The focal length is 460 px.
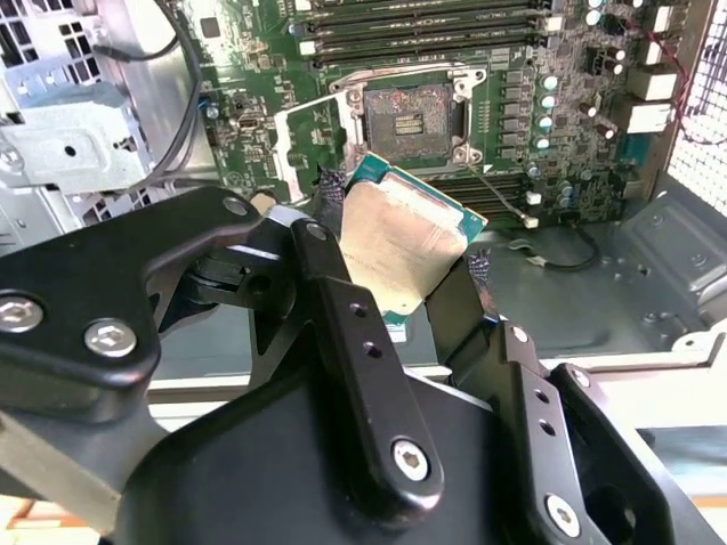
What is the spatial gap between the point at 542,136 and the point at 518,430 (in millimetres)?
280

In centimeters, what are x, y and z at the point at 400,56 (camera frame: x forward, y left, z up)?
(28.6, -2.3, 13.7)

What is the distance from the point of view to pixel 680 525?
7.9cm

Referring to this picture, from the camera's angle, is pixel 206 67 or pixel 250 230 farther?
pixel 206 67

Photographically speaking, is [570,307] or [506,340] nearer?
[506,340]

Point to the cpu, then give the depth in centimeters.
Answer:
(397, 245), 14.7 centimeters

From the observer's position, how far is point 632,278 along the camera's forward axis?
28.6cm

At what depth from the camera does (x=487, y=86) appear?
0.297 metres

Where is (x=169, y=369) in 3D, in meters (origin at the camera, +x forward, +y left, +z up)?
(0.260, 0.112, -0.056)

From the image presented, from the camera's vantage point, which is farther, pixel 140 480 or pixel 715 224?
pixel 715 224

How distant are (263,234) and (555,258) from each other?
27.3 cm

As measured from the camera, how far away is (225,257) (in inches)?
3.87

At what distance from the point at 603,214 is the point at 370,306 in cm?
32.2

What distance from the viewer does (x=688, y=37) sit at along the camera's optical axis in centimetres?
25.8

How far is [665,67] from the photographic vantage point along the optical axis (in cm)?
27.0

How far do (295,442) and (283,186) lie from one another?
29.7 centimetres

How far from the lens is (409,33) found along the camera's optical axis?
0.278m

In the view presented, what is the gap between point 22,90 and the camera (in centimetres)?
23.4
